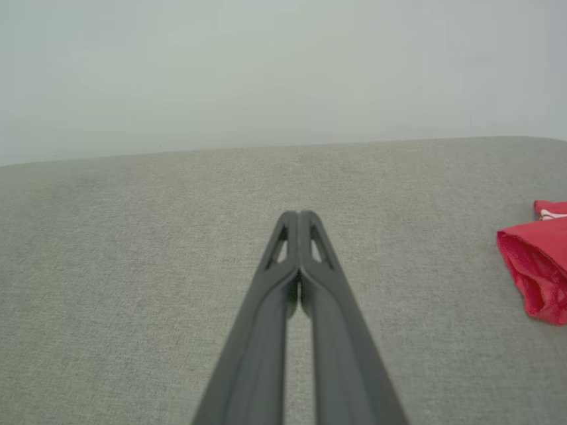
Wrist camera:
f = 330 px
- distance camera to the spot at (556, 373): 199 mm.
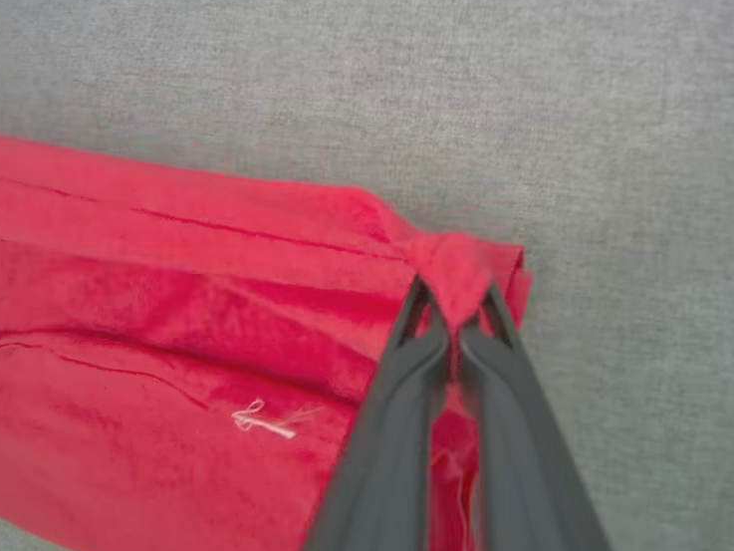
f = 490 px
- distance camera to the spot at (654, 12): 144 mm.
